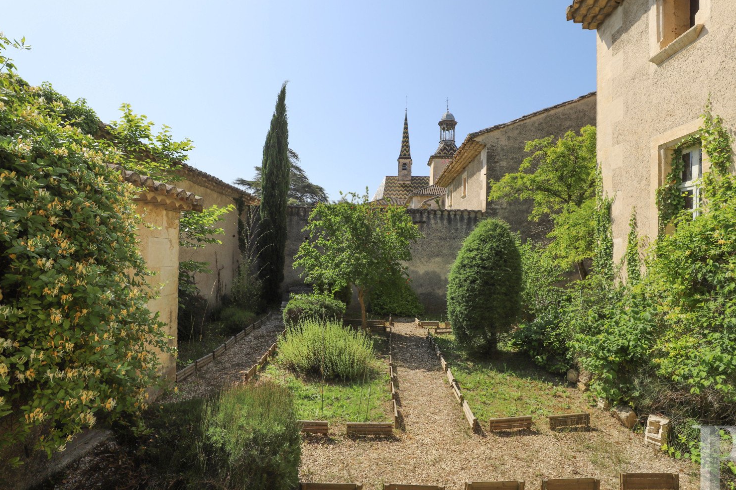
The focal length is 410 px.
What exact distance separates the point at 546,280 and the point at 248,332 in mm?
7682

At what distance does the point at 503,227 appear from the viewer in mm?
8893

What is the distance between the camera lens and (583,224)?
930 centimetres

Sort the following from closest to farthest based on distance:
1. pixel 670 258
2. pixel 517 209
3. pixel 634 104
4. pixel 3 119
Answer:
pixel 3 119, pixel 670 258, pixel 634 104, pixel 517 209

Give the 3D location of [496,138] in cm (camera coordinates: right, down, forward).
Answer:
(449, -373, 1420)

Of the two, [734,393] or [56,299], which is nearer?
[56,299]

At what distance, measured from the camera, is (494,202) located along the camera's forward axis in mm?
14432

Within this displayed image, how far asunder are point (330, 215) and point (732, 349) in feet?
27.4

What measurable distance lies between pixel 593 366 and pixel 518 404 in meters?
1.29

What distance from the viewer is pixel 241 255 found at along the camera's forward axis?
50.9 ft

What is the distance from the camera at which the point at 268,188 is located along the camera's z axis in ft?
47.8

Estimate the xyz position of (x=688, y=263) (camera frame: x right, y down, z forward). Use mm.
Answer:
(3710, 212, 4655)

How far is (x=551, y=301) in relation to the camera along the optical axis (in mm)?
9318

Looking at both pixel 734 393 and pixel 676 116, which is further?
pixel 676 116

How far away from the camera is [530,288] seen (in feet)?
32.2

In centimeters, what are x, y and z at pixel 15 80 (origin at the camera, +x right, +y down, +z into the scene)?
(-358, -167, 419)

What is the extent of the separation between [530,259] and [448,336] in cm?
301

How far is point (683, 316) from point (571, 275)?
9.20m

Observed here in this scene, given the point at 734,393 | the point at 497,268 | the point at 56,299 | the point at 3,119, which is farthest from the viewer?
the point at 497,268

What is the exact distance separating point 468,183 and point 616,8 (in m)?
10.3

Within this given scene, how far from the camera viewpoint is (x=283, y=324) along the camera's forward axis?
38.0 feet

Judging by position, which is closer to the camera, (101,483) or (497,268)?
(101,483)

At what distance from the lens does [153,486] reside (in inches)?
115
